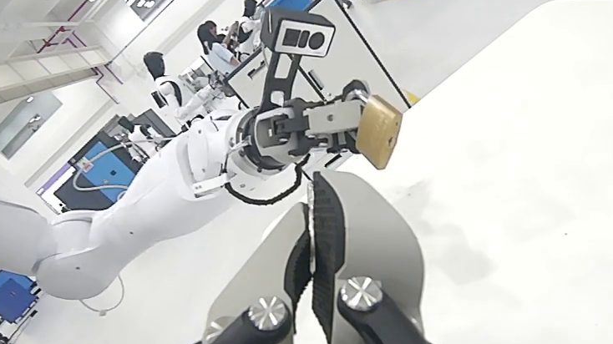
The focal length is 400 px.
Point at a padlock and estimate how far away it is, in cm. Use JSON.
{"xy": [377, 129], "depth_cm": 31.2}
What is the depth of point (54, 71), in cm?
595.5
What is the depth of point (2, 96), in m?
5.52
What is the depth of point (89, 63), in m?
6.16
